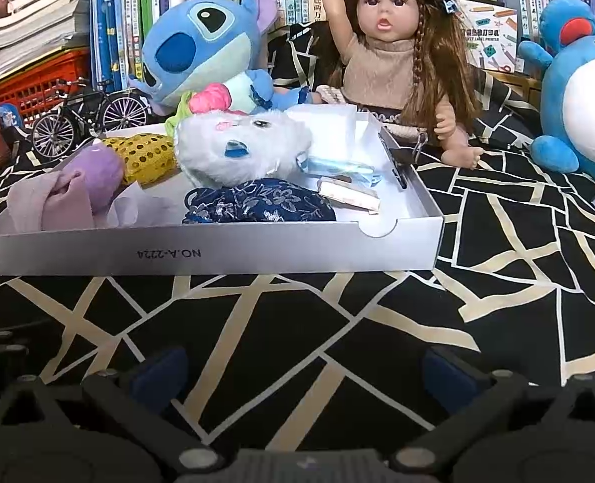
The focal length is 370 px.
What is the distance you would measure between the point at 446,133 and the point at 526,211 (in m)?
0.124

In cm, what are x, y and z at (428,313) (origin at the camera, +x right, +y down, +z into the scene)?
(6.6, 3.6, 17.6)

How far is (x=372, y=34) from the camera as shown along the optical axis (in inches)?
13.51

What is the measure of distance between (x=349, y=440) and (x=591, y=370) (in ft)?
0.419

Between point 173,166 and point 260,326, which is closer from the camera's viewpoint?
point 260,326

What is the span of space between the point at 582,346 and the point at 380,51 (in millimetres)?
340

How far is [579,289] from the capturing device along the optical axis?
0.183m

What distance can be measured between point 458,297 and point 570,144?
298 millimetres

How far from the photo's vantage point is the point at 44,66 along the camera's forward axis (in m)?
0.404

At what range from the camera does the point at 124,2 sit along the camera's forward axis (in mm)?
400

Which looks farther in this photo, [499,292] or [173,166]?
[173,166]

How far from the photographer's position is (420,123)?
0.370 m

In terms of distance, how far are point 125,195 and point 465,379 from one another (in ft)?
0.692

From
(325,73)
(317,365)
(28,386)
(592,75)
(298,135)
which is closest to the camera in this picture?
(28,386)

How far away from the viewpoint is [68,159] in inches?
12.24

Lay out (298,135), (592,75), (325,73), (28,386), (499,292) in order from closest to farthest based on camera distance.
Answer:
(28,386), (499,292), (298,135), (592,75), (325,73)

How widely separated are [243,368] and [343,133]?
0.738 ft

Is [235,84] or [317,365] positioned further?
[235,84]

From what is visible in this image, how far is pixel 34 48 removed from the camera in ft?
1.271

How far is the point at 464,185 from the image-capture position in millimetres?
301

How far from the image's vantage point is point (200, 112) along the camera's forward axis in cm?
29.8

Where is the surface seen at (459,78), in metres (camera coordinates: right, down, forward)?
(0.164, -0.171, 0.332)

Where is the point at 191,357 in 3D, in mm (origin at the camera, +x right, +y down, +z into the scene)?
(-48, 52, 157)
